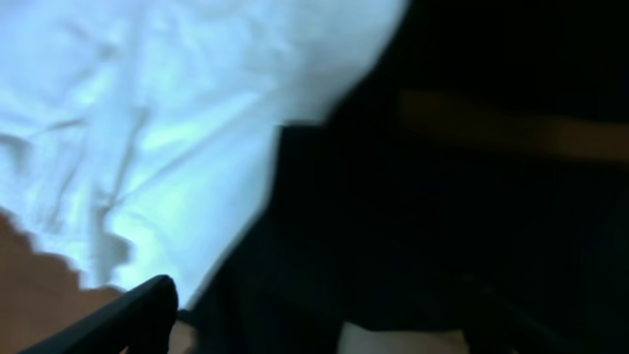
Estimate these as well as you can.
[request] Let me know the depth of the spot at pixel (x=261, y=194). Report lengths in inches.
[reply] The depth is 7.3 in.
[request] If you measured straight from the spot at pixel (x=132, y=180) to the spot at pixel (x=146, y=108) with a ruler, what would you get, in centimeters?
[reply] Around 4.3 cm, point to point.
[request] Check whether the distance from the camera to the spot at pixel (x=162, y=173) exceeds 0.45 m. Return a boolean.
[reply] false
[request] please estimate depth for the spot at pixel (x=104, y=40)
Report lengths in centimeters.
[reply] It's about 19.3 cm away.
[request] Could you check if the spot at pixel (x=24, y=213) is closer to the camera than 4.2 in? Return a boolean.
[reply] false
